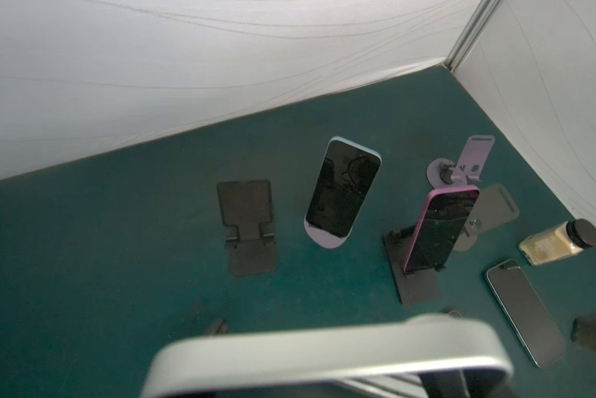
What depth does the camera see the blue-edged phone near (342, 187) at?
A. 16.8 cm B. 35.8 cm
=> B. 35.8 cm
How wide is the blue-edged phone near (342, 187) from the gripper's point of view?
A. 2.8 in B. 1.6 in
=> A. 2.8 in
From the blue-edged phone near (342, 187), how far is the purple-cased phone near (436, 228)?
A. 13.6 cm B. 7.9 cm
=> A. 13.6 cm
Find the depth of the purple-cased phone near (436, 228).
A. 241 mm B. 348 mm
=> B. 348 mm
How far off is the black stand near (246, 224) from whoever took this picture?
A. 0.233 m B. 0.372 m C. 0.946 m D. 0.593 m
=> B. 0.372 m
